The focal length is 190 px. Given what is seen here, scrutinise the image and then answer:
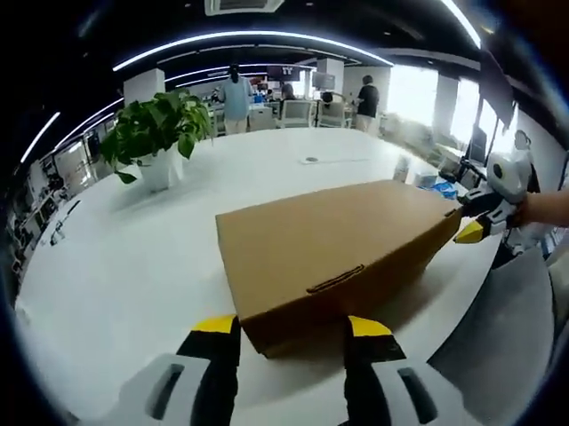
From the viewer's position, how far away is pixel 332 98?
2.484m

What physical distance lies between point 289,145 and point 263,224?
66.3cm

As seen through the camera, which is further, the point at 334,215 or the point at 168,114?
the point at 168,114

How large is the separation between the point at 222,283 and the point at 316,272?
0.187 metres

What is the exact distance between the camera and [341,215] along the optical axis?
16.5 cm

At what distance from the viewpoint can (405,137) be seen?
3.607 meters

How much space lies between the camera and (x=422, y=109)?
2.959 meters

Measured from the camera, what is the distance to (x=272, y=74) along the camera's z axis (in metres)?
2.233

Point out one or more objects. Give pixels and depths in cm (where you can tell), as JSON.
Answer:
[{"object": "brown cardboard shoe box", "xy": [333, 252], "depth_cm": 12.0}, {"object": "white table", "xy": [124, 266]}, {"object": "potted plant", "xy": [151, 133], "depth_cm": 30.4}]

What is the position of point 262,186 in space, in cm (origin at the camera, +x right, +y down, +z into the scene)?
(-7.6, -11.0, 45.1)

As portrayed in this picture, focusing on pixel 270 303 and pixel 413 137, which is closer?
pixel 270 303

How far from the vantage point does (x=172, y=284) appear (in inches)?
9.24

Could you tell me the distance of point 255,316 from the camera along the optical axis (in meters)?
0.084

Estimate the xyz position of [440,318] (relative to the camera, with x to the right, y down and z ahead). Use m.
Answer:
(0.221, 0.130, 0.194)

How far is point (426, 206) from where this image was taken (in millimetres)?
173

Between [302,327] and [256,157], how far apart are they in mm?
620

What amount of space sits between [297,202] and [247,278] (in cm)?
11.5
